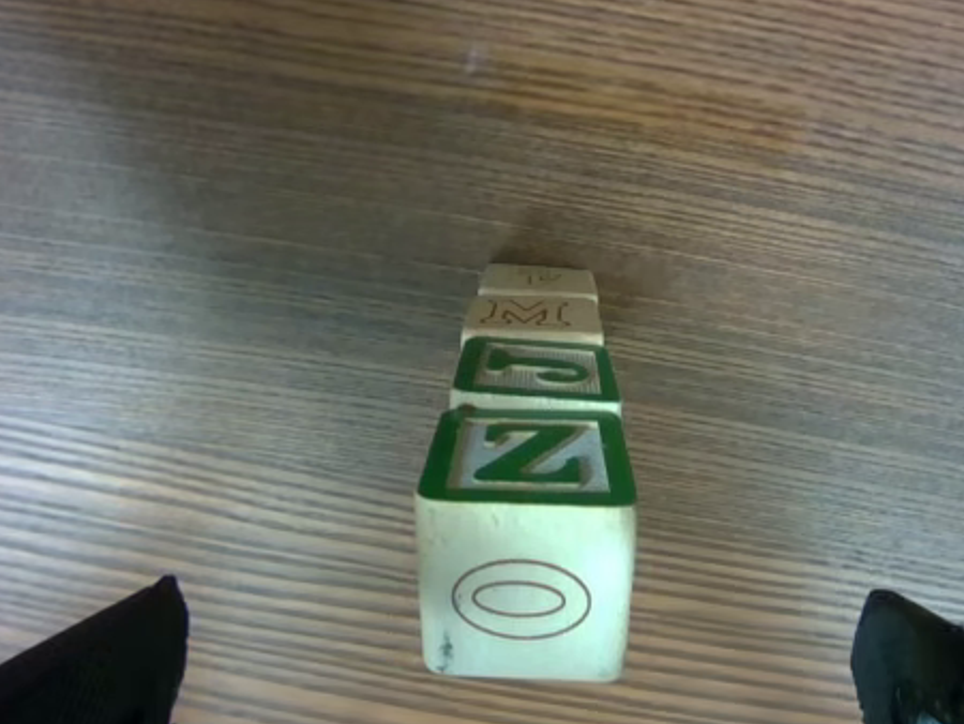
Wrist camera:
Prompt: As seen in the frame, should the pale wooden cube near (523,489) be carried up or down to reach the top cube near (506,281)?
Response: Up

Prompt: Camera-relative depth: does the pale wooden cube near (523,489) move closer or farther to get to the top cube near (506,281)?
Response: Farther

